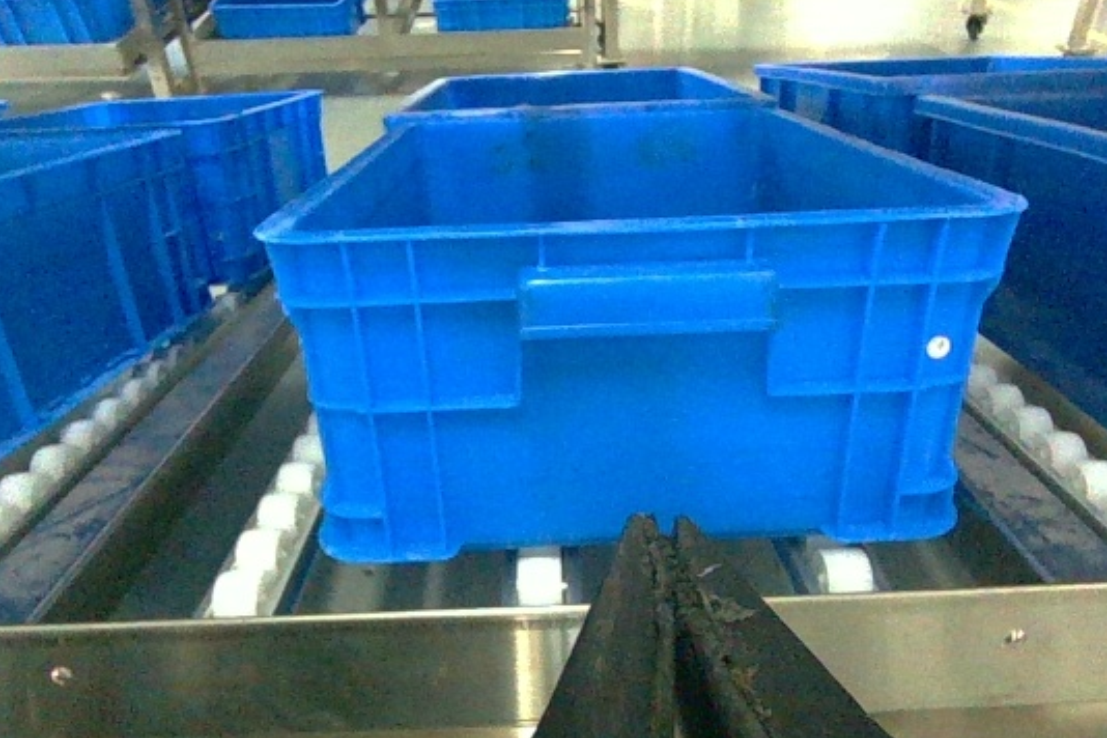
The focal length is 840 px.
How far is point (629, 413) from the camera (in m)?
0.365
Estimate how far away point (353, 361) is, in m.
0.353
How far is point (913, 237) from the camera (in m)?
0.335
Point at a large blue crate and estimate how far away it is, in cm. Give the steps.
Position in the image: (573, 320)
Edges: (304, 342), (979, 312)
Span in pixels = √((979 - 304)² + (342 - 312)²) = 676 px
Actual span ≈ 28.7 cm
Distance from the camera = focal length · actual span / span in pixels = 840 · 28.7 / 676 = 35.7 cm
